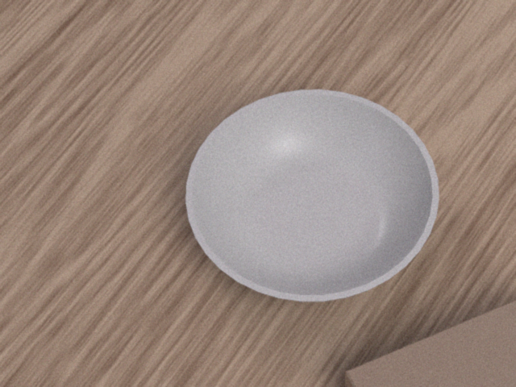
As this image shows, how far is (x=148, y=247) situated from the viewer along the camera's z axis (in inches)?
26.38

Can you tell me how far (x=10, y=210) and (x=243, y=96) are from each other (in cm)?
13.0

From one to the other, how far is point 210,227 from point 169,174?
1.99 inches

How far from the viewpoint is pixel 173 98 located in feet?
2.35

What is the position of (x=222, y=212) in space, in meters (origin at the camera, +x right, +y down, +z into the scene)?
(-0.017, 0.009, 0.665)

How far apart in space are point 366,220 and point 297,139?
0.176 ft

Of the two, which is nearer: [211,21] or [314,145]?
[314,145]

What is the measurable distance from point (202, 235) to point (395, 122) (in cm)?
10.8

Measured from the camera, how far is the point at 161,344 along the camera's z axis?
25.25 inches

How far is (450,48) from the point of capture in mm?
727

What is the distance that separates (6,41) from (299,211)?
18.9cm

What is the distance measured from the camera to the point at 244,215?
2.203ft

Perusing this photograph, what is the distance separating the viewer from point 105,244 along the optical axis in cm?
67.2

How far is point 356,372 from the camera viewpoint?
0.60m

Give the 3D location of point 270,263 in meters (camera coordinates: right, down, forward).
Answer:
(0.006, 0.032, 0.657)

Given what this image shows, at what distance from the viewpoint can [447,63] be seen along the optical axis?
0.72 metres

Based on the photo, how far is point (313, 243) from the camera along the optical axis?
2.172 feet

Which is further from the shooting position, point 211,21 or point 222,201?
point 211,21

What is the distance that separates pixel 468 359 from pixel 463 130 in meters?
0.14

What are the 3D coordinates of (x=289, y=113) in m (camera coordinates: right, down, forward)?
(0.015, -0.039, 0.683)
